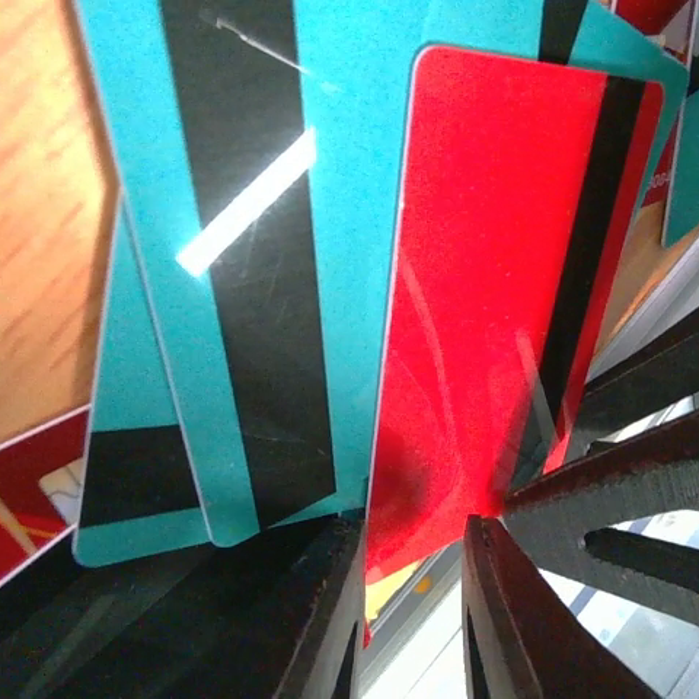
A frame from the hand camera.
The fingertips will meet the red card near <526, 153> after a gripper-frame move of 1.5 centimeters right, 6.2 centimeters up and 1.2 centimeters forward.
